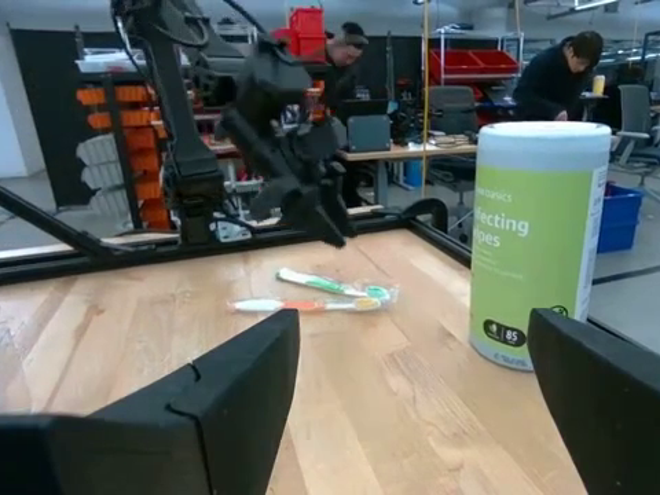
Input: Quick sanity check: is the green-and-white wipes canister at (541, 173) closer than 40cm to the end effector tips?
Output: yes
